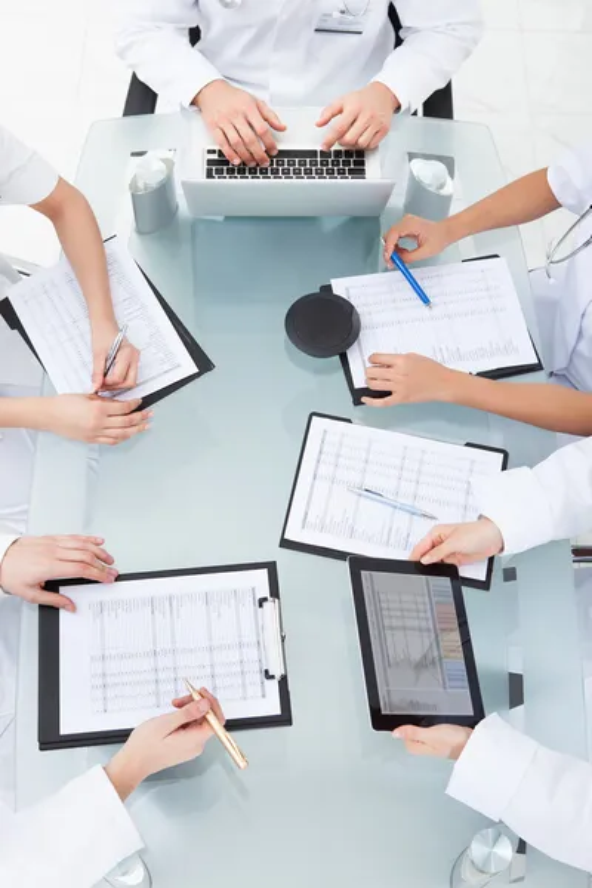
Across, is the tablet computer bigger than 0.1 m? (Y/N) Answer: Y
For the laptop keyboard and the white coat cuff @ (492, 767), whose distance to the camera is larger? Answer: laptop keyboard
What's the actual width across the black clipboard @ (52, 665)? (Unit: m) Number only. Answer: 0.21
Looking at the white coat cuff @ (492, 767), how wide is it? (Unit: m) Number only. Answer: 0.12
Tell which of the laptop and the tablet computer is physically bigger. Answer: laptop
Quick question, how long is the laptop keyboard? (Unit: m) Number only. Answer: 0.24
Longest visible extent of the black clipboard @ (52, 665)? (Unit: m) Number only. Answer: 0.33
